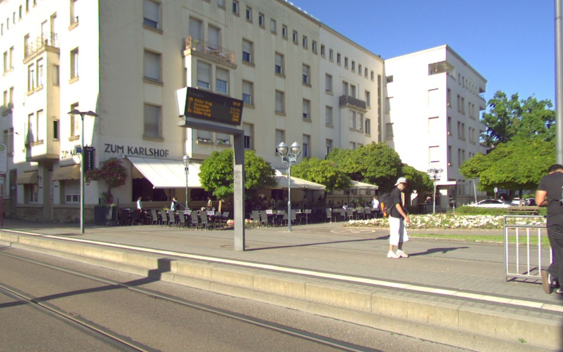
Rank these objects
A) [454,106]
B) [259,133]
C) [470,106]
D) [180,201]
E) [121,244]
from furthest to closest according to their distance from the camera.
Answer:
1. [470,106]
2. [454,106]
3. [259,133]
4. [180,201]
5. [121,244]

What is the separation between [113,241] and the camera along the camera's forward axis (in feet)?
39.1

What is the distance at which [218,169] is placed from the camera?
20.0 metres

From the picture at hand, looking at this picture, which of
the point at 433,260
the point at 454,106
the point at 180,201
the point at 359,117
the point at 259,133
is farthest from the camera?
the point at 454,106

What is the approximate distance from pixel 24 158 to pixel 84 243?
23.9 m

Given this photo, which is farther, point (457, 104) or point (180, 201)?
point (457, 104)

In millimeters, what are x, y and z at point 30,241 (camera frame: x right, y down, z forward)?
(-7908, 1992, 12187)

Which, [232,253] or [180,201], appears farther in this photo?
[180,201]

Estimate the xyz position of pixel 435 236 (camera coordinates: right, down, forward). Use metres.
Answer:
(5.50, 2.11, 14.15)

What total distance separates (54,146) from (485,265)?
2603 cm

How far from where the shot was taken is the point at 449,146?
152 ft

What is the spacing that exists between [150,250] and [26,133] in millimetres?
23689

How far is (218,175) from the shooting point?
20.2 m

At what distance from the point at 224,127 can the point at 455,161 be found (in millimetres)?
44442

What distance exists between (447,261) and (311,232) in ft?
31.0

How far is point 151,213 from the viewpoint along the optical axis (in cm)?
2219

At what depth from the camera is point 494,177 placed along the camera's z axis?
3030cm

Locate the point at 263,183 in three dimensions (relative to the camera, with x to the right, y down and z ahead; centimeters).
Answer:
(-103, 39, 2199)

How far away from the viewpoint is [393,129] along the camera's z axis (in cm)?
4943

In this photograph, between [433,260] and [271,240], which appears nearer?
[433,260]

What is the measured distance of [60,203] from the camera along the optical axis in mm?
25411

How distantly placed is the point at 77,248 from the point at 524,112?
8070cm

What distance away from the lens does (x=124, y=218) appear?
2082 cm
